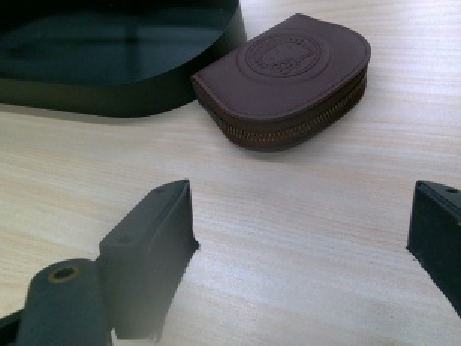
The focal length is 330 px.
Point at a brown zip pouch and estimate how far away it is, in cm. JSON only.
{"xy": [285, 86], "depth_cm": 18.8}
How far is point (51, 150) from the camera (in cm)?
22.5
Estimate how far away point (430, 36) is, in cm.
23.9
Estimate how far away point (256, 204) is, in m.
0.177
